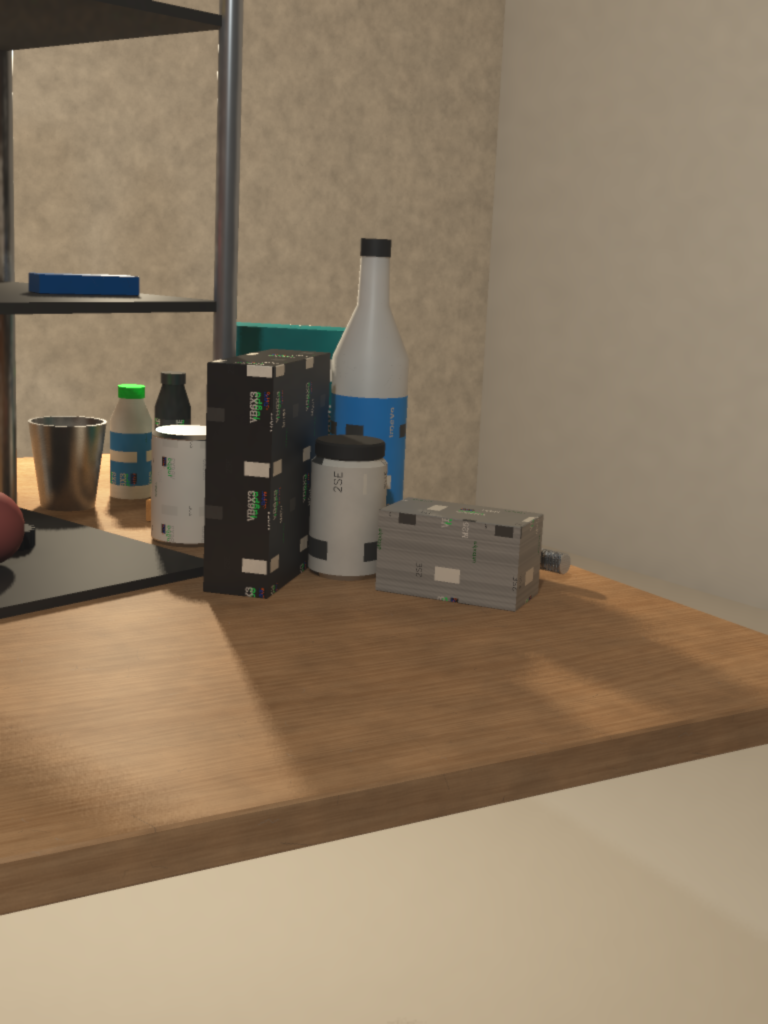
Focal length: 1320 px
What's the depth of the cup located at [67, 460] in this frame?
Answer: 140cm
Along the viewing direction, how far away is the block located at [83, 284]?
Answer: 114cm
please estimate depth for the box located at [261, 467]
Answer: 109cm
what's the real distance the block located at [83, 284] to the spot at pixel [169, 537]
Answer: 27cm
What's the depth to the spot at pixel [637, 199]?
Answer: 453cm
